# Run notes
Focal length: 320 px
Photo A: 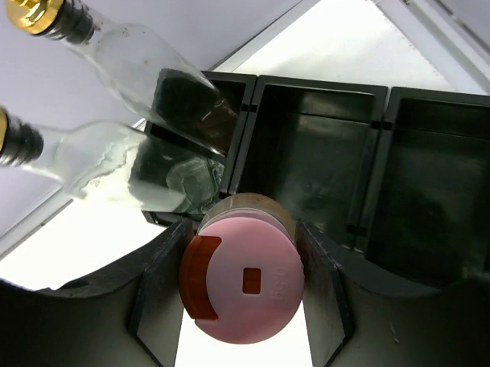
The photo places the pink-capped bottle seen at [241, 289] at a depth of 0.111 m.
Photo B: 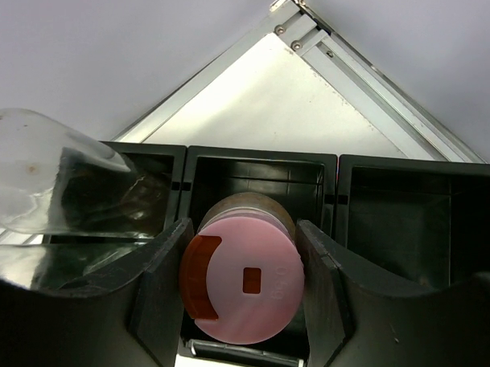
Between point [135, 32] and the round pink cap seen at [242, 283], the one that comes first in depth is the round pink cap seen at [242, 283].
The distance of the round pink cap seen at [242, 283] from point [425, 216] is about 0.246 m.
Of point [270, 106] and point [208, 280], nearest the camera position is point [208, 280].
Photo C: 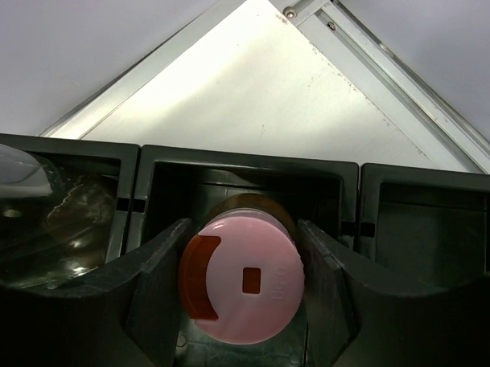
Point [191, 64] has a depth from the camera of 0.269 m.
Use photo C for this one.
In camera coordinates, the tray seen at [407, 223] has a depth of 0.233 m.
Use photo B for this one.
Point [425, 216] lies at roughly 0.292 m from the camera.
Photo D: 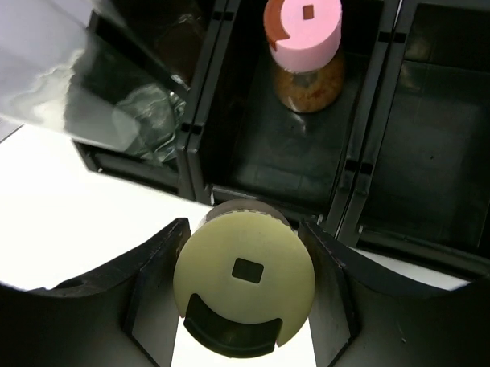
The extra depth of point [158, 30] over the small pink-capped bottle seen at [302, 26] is 0.031 m.
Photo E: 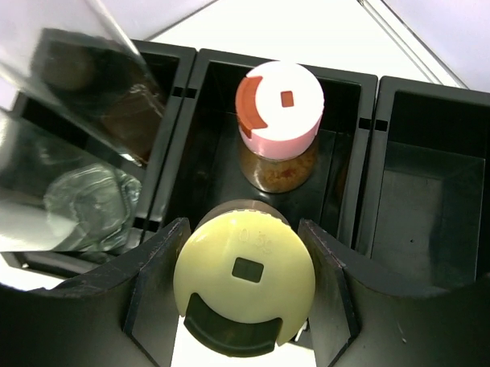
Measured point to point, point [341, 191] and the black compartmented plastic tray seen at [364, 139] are 0.034 m apart.
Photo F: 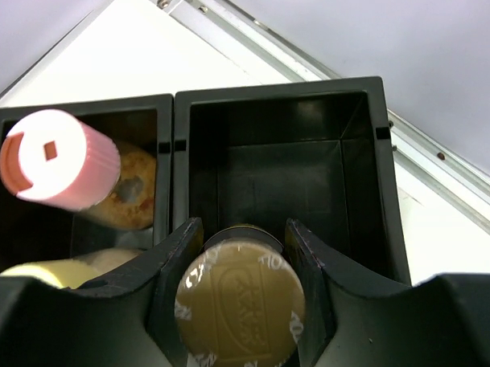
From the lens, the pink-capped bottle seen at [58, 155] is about 0.153 m away.
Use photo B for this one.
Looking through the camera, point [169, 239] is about 0.115 m away.
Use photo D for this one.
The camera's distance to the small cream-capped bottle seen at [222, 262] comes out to 0.102 m.
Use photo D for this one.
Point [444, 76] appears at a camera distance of 0.267 m.
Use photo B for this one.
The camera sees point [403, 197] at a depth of 0.298 m.
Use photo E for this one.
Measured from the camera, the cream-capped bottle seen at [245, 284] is 0.102 m away.
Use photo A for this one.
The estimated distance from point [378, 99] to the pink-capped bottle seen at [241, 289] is 0.220 m.
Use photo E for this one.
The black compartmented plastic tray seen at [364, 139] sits 0.192 m from the camera.
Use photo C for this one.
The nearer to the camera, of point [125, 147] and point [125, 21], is point [125, 147].
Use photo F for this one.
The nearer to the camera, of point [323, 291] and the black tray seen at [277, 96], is point [323, 291].
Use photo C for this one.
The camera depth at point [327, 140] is 0.249 m.
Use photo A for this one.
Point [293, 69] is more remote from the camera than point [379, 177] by 0.126 m.
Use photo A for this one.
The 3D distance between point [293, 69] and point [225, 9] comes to 0.106 m.
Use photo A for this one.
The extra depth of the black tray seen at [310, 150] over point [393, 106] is 0.099 m.
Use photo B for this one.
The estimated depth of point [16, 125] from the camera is 0.145 m.
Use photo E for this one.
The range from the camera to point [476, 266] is 0.240 m.
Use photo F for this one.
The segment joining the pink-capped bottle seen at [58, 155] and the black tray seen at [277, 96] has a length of 0.120 m.
